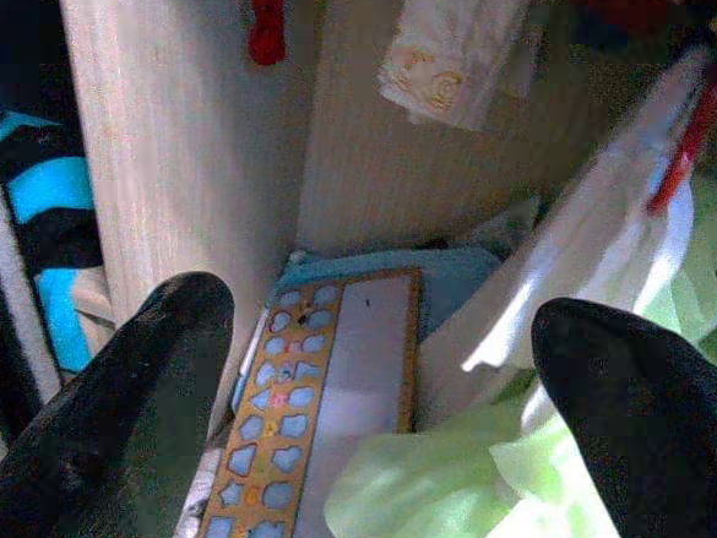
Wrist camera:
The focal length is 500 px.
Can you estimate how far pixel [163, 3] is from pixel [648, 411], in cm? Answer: About 27.6cm apart.
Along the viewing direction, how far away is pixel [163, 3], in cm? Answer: The depth is 25.2cm.
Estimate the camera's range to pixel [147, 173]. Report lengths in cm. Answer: It's 29.0cm away.
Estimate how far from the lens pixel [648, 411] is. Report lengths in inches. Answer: Around 2.7in.
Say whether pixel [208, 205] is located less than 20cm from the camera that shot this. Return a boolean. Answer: false
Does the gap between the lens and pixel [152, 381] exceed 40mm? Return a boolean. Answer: true
